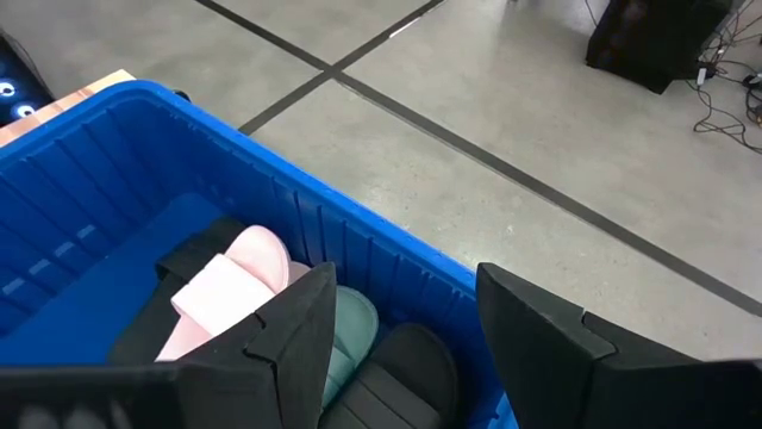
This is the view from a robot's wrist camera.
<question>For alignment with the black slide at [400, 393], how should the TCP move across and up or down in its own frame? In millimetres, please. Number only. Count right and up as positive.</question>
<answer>[8, -222]</answer>
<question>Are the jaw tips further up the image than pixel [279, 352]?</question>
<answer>yes</answer>
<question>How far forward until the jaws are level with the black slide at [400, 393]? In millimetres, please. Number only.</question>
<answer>175</answer>
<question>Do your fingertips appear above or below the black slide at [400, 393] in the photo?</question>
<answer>above</answer>
